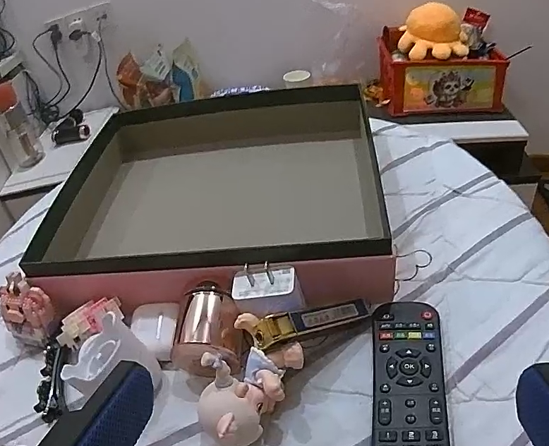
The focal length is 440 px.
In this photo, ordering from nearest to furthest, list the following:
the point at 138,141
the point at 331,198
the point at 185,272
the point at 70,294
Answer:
the point at 185,272 → the point at 70,294 → the point at 331,198 → the point at 138,141

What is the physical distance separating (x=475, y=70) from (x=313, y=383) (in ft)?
3.350

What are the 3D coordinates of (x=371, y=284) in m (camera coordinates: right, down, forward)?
(0.064, 0.041, 0.284)

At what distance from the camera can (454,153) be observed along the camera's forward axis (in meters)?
0.415

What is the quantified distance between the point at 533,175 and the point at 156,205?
1049mm

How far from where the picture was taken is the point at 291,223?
1.207 feet

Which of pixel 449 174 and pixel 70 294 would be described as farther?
pixel 449 174

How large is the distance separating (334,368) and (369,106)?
102.4 centimetres

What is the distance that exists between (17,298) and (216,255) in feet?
0.557

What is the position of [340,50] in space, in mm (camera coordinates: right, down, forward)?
(171, -476, 1124)

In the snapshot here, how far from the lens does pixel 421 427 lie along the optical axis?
0.210 m

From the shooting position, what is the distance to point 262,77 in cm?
128.3

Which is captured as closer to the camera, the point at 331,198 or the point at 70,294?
the point at 70,294

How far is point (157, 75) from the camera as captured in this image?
3.819 feet

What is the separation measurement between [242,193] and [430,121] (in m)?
0.834

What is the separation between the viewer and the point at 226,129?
47.5 centimetres

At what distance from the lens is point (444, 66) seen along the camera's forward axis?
100.1cm

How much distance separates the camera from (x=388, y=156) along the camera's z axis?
42.0cm

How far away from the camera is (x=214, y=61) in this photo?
4.112 ft

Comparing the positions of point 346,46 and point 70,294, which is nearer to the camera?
point 70,294

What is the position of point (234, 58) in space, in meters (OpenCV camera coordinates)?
(-0.129, -0.493, 1.243)

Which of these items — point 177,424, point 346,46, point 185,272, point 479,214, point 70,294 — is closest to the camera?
point 177,424

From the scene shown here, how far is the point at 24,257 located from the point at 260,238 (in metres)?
0.198
